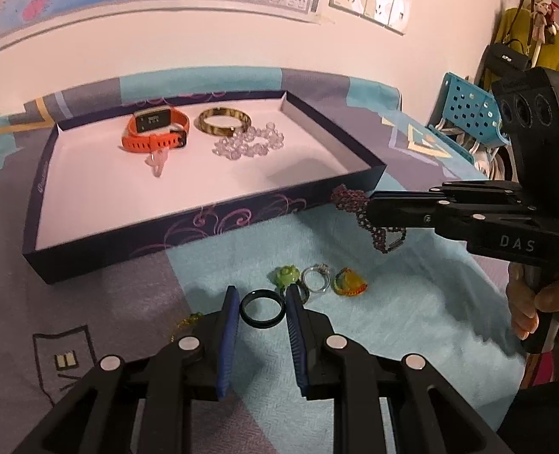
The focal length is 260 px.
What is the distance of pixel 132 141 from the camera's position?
0.205 m

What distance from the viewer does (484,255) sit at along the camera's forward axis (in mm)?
104

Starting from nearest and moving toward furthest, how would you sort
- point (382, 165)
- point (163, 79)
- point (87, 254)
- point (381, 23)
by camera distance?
point (87, 254) → point (382, 165) → point (163, 79) → point (381, 23)

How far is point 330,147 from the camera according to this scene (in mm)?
289

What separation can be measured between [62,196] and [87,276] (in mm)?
88

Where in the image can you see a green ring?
(285,276)

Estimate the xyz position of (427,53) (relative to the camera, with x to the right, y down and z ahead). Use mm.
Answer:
(431, -489, 534)

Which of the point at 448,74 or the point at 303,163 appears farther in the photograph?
the point at 448,74

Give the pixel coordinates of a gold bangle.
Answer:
(223, 122)

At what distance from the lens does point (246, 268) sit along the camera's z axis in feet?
0.535

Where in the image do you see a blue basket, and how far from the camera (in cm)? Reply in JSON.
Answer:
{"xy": [468, 113], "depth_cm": 64.8}

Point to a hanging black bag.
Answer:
(508, 58)

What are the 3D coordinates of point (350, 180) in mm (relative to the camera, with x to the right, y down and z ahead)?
(60, -39, 215)

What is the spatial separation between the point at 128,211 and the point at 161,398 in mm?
152

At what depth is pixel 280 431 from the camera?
0.100 m

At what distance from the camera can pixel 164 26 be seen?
0.246 metres

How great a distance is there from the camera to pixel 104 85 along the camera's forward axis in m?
0.246

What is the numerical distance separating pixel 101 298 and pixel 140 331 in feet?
0.107

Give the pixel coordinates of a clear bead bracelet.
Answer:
(248,145)

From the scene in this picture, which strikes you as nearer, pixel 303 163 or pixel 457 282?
pixel 457 282

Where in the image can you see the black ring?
[261, 314]

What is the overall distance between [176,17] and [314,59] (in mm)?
259

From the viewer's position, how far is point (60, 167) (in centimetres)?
18.1
